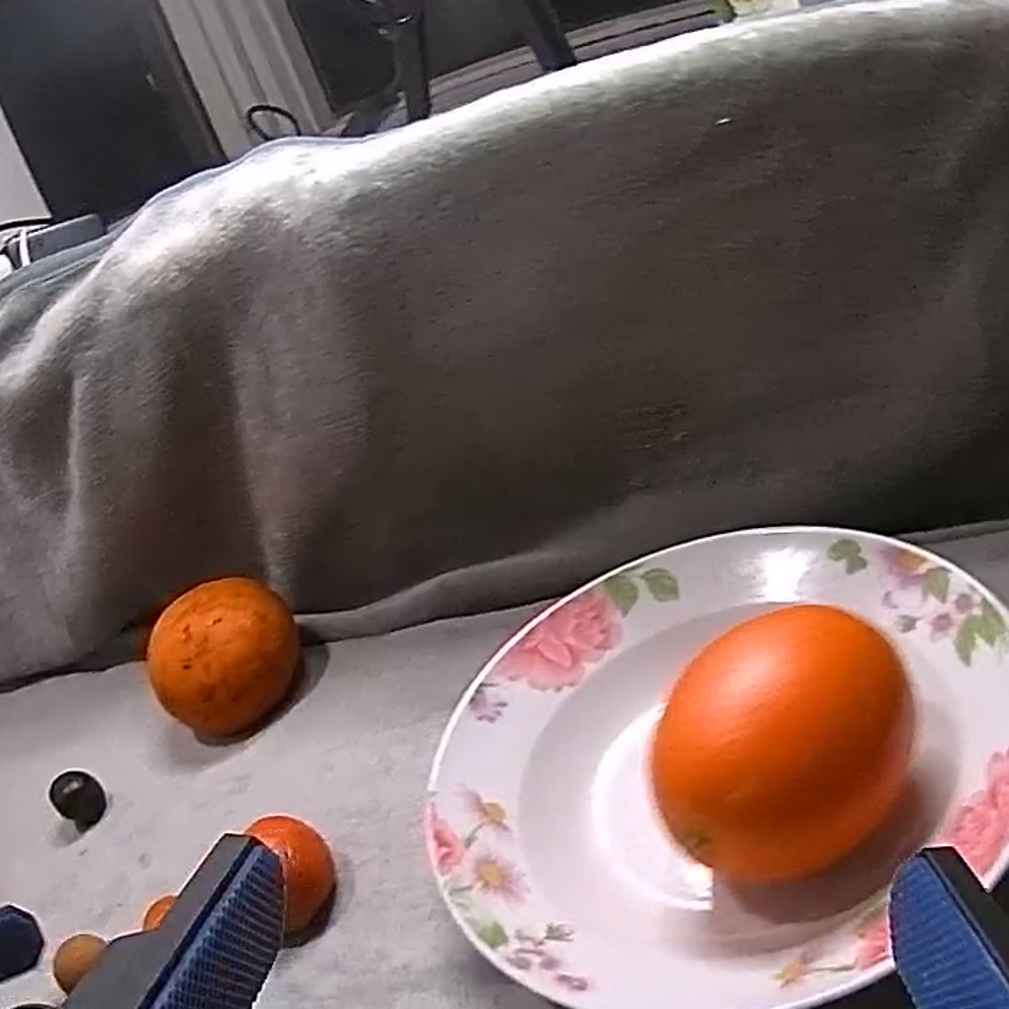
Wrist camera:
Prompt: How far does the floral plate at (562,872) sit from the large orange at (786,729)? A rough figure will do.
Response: 90 millimeters.

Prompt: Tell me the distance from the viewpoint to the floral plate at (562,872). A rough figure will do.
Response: 245 millimeters.

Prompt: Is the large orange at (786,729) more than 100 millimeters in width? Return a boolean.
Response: False

